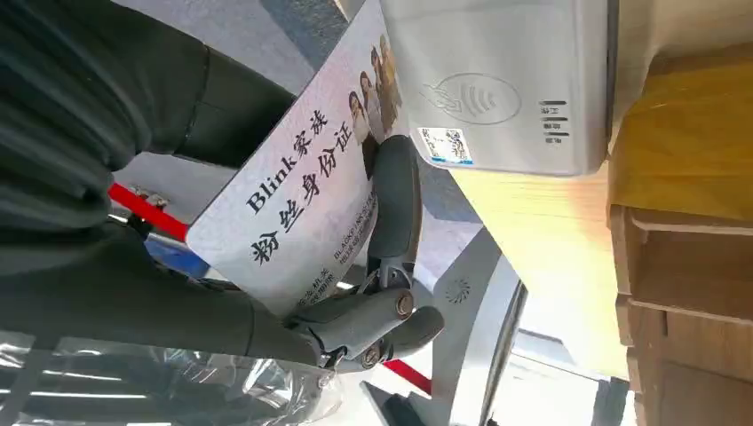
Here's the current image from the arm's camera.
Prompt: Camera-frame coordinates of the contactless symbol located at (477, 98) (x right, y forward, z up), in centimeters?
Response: [3.9, 15.1, 4.6]

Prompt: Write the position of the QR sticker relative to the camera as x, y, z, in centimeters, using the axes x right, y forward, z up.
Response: [3.3, 18.3, 3.5]

